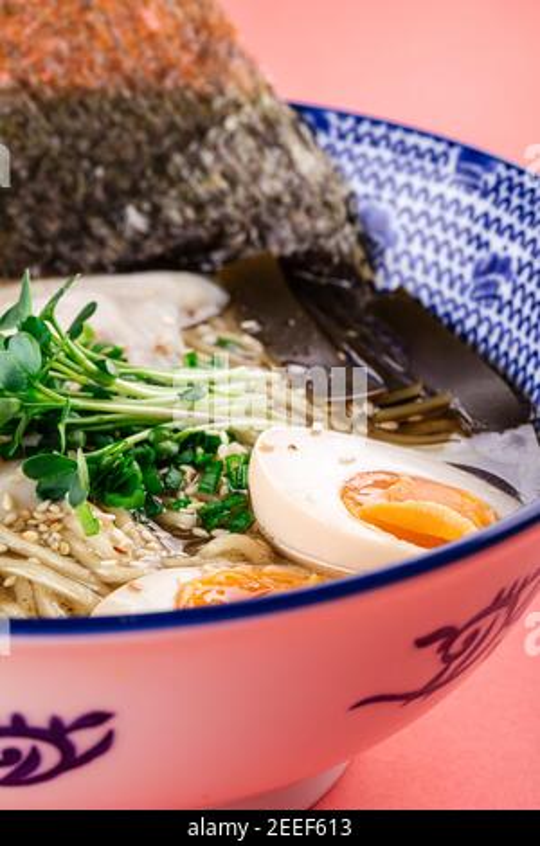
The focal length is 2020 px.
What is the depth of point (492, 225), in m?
0.517
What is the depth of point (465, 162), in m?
0.527
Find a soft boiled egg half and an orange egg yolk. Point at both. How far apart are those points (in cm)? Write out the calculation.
Soft boiled egg half: pixel (362, 499), depth ≈ 41.2 cm
Orange egg yolk: pixel (414, 508), depth ≈ 40.7 cm
Gap in the image plane ≈ 1.0 cm
Depth gap = 41.2 − 40.7 = 0.5 cm
Total distance = √(gap in the image plane² + depth gap²) = √(1.0² + 0.5²) = 1.1 cm
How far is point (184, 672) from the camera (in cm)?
33.1
